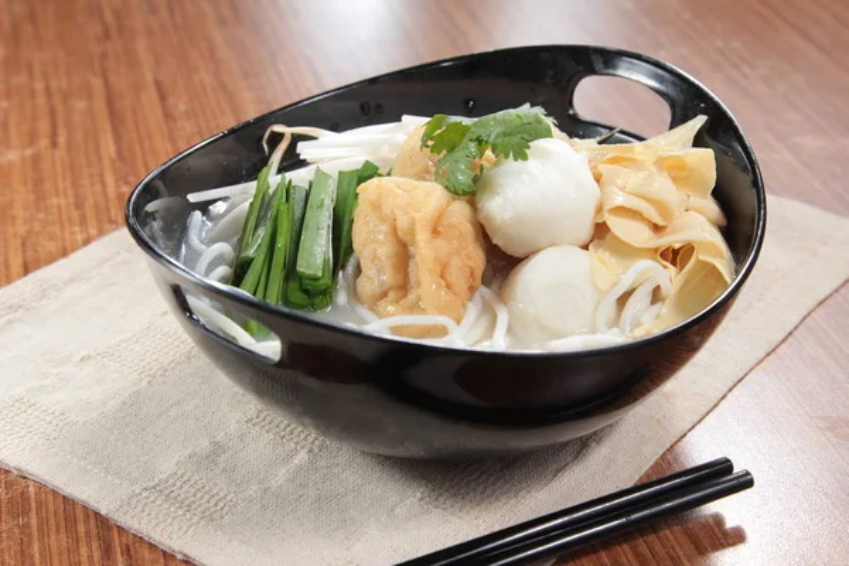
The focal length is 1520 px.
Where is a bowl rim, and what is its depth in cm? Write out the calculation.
Pixel: (425, 344)
Edges: (136, 237), (764, 214)
Span in the image = √((764 - 136)² + (237 - 214)²) = 628 px
Physical span ≈ 19.2 cm
Distance = focal length · physical span / span in the image = 1520 · 19.2 / 628 = 46.5 cm
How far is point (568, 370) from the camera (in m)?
0.447
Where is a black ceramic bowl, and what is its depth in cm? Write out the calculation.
Pixel: (426, 374)
Edges: (183, 323), (760, 210)
Span in the image = √((760 - 183)² + (323 - 210)²) = 588 px
Physical span ≈ 18.2 cm
Distance = focal length · physical span / span in the image = 1520 · 18.2 / 588 = 47.0 cm
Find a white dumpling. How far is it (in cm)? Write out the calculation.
Pixel: (539, 200)
Edges: (483, 224), (592, 177)
Span in the image = √((592 - 483)² + (224 - 177)²) = 119 px
Physical span ≈ 3.9 cm
Distance = focal length · physical span / span in the image = 1520 · 3.9 / 119 = 49.8 cm
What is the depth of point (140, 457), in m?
0.522
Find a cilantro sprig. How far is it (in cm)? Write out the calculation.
Pixel: (478, 142)
Edges: (436, 162), (548, 119)
Span in the image = √((548 - 436)² + (162 - 119)²) = 120 px
Physical span ≈ 4.0 cm
Distance = focal length · physical span / span in the image = 1520 · 4.0 / 120 = 50.7 cm
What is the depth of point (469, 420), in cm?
46.2
